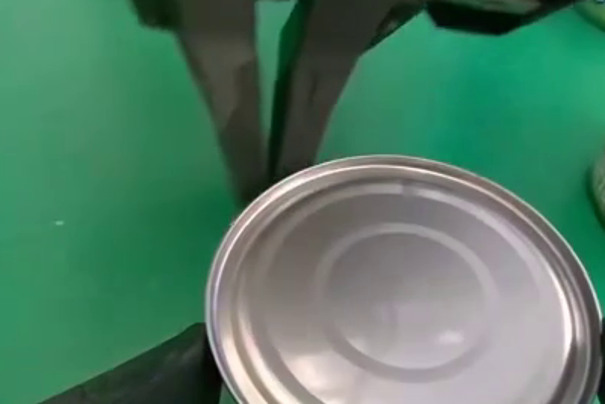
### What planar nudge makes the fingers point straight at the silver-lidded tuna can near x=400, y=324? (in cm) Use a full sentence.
In the plane normal to the approach direction, the tool must move to align with the silver-lidded tuna can near x=400, y=324 by 0.2 centimeters to the left and 0.8 centimeters up.

